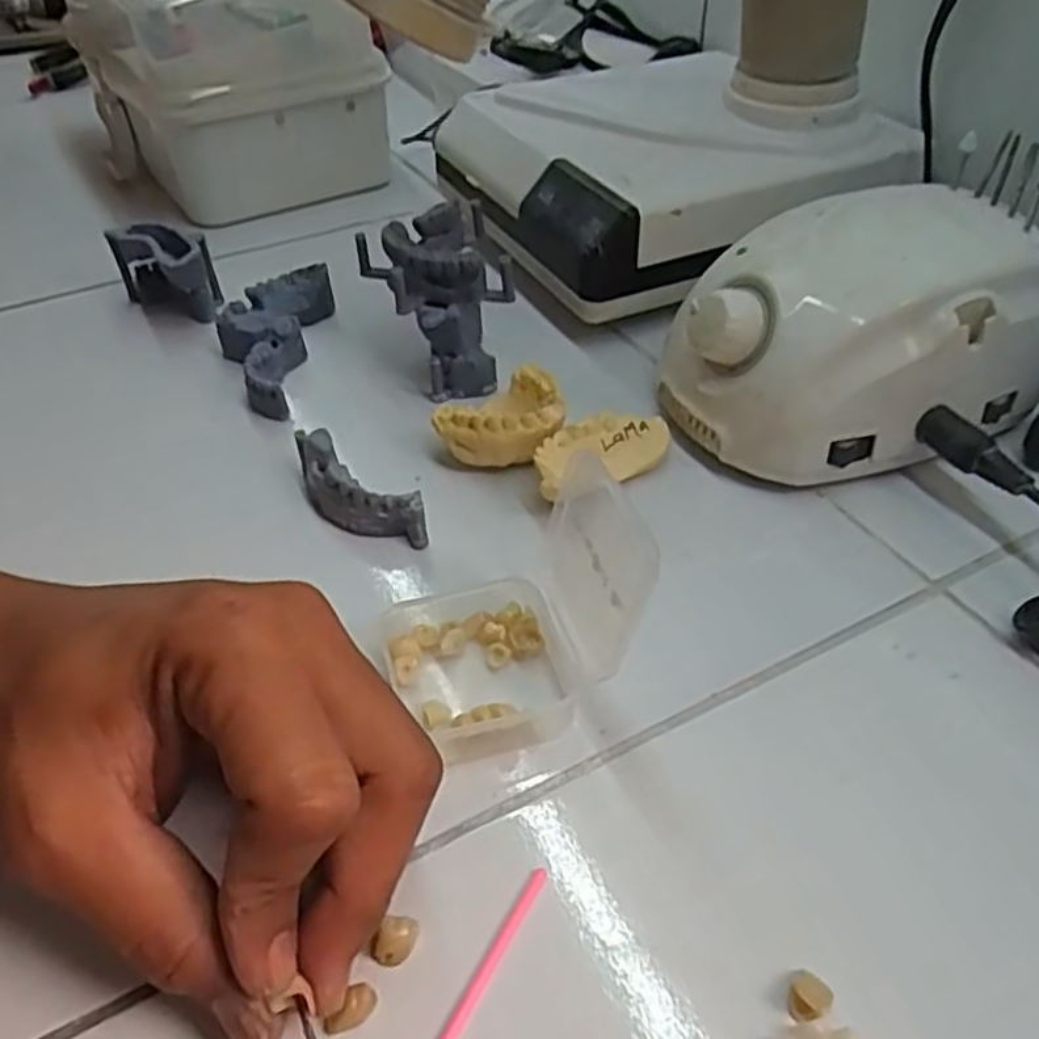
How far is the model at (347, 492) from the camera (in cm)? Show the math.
Endpoints: (299, 456), (428, 542)
True span ≈ 6.1 cm
Apparent span = √((428 - 299)² + (542 - 456)²) = 155 px
Focal length ≈ 860 px
Depth = focal length × true span / apparent span = 860 × 6.1 / 155 = 33.8 cm
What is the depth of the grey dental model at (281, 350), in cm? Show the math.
Endpoints: (322, 262), (257, 414)
True span ≈ 8.2 cm
Apparent span = √((322 - 257)² + (414 - 262)²) = 165 px
Depth = focal length × true span / apparent span = 860 × 8.2 / 165 = 42.7 cm
